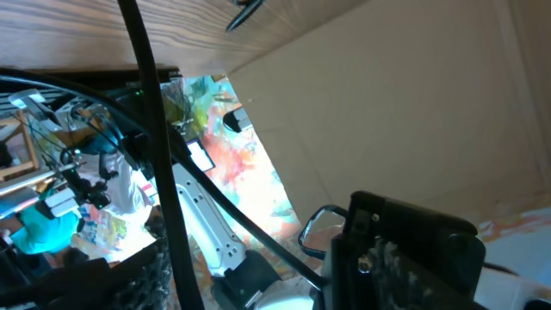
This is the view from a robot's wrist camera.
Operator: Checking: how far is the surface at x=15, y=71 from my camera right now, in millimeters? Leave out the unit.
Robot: 270
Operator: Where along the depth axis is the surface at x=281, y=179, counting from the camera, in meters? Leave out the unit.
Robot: 1.040
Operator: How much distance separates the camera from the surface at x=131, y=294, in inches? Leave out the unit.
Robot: 2.8
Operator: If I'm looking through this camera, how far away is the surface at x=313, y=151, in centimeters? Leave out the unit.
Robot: 97.3
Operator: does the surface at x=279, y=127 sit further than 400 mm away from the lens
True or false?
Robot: True.
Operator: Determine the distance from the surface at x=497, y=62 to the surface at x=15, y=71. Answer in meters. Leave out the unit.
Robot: 1.005
